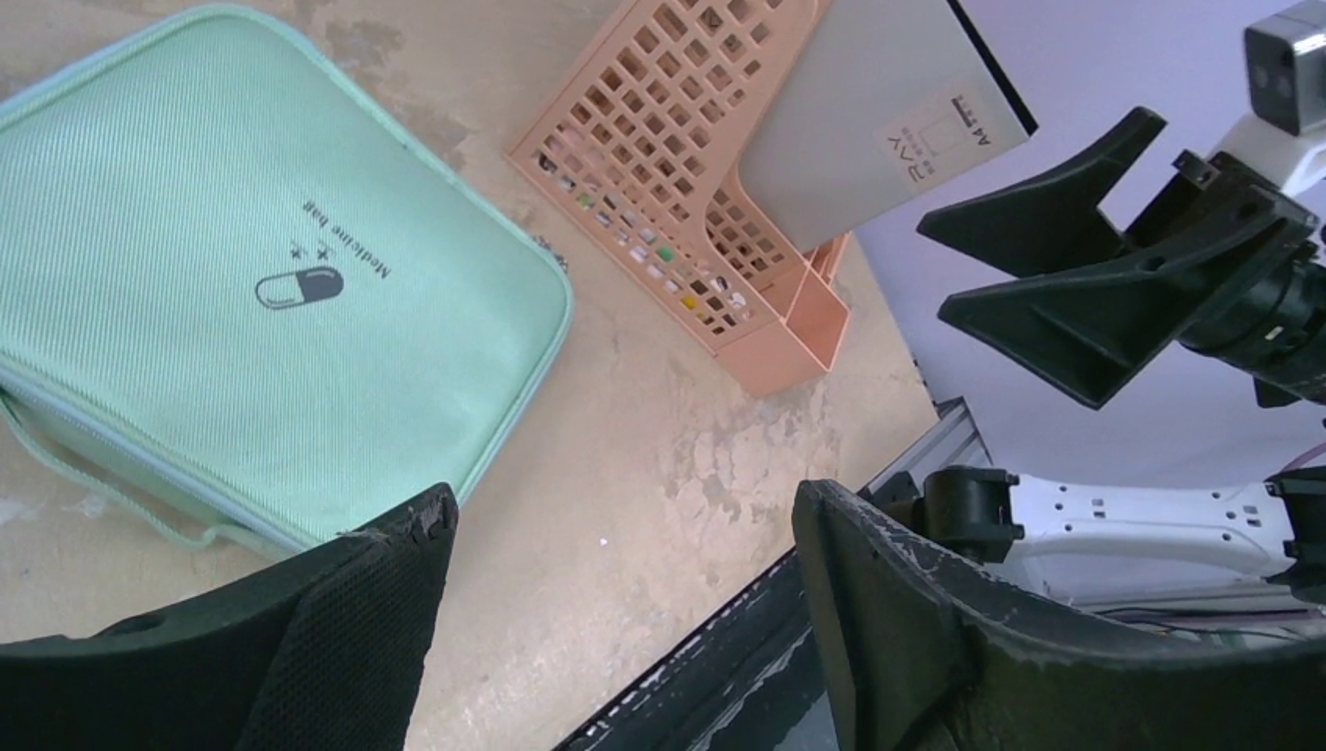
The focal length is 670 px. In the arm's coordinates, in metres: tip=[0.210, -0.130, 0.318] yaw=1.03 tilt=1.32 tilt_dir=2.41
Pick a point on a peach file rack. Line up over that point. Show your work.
Peach file rack: at (627, 152)
Where the gripper would land: (326, 608)
Error right in the image ≈ 0.126 m
Error up in the image ≈ 0.331 m
Image right, in the arm's axes = (cos(yaw), sin(yaw)) = (cos(1.03), sin(1.03)) = (0.515, 0.857)
Image up, in the arm's axes = (-sin(yaw), cos(yaw)) = (-0.857, 0.515)
Move = error right × image right + error up × image up = 0.126 × (0.515, 0.857) + 0.331 × (-0.857, 0.515) = (-0.219, 0.278) m
Goal = tip + move = (0.210, -0.130) + (-0.219, 0.278) = (-0.009, 0.148) m
Distance to move = √((-0.219)² + 0.278²) = 0.354 m
Already lined up (within 0.02 m)? 0.354 ≥ 0.02, so no
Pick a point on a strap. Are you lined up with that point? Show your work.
Strap: at (75, 476)
Where the gripper would land: (326, 608)
Error right in the image ≈ -0.125 m
Error up in the image ≈ 0.050 m
Image right, in the arm's axes = (cos(yaw), sin(yaw)) = (cos(1.03), sin(1.03)) = (0.515, 0.857)
Image up, in the arm's axes = (-sin(yaw), cos(yaw)) = (-0.857, 0.515)
Move = error right × image right + error up × image up = -0.125 × (0.515, 0.857) + 0.050 × (-0.857, 0.515) = (-0.107, -0.081) m
Goal = tip + move = (0.210, -0.130) + (-0.107, -0.081) = (0.103, -0.211) m
Distance to move = √((-0.107)² + (-0.081)²) = 0.134 m
Lined up (within 0.02 m)? 0.134 ≥ 0.02, so no
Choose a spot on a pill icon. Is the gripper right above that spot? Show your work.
Pill icon: at (288, 290)
Where the gripper would land: (326, 608)
Error right in the image ≈ -0.064 m
Error up in the image ≈ 0.136 m
Image right, in the arm's axes = (cos(yaw), sin(yaw)) = (cos(1.03), sin(1.03)) = (0.515, 0.857)
Image up, in the arm's axes = (-sin(yaw), cos(yaw)) = (-0.857, 0.515)
Move = error right × image right + error up × image up = -0.064 × (0.515, 0.857) + 0.136 × (-0.857, 0.515) = (-0.150, 0.015) m
Goal = tip + move = (0.210, -0.130) + (-0.150, 0.015) = (0.060, -0.115) m
Distance to move = √((-0.150)² + 0.015²) = 0.151 m
Lined up (within 0.02 m)? 0.151 ≥ 0.02, so no
